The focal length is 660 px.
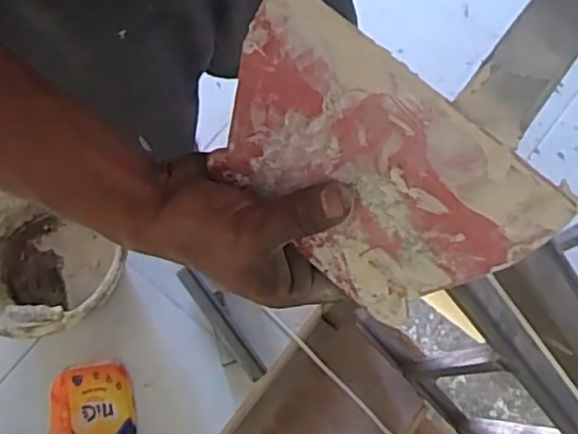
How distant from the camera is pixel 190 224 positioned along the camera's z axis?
0.34m

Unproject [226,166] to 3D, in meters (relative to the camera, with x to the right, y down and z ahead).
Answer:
(-0.035, -0.029, 0.369)

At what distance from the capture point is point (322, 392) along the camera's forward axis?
1.24 metres

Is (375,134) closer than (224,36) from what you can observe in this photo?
Yes

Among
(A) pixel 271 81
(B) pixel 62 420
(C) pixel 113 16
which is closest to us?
(A) pixel 271 81

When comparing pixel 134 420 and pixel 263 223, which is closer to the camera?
pixel 263 223

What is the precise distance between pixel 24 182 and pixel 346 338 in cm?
103.6

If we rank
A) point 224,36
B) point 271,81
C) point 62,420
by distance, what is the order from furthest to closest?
1. point 62,420
2. point 224,36
3. point 271,81

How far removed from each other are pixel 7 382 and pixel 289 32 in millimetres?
1062

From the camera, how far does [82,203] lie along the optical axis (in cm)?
34.5

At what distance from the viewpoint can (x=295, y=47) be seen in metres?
0.32

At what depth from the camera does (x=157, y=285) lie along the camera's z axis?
119.4 cm

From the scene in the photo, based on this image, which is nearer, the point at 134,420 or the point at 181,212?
the point at 181,212

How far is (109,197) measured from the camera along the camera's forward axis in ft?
1.14

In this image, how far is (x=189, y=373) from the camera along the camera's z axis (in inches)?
45.74

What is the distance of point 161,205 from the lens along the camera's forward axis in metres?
0.35

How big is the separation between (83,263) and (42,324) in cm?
22.7

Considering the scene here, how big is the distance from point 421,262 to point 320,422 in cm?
95.7

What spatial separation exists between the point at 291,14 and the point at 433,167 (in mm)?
100

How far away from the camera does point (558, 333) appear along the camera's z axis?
1.463ft

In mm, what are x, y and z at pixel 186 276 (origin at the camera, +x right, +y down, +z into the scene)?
(-182, 105, 1155)

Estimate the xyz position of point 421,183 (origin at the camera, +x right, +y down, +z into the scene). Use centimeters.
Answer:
(6.4, -1.7, 32.1)

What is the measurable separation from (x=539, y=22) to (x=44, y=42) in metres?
0.32
